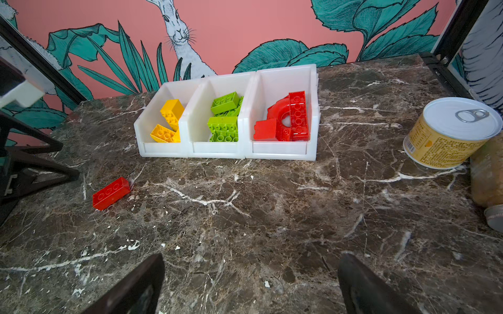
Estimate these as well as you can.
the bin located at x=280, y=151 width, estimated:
13.1 centimeters
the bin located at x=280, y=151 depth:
30.0 centimeters
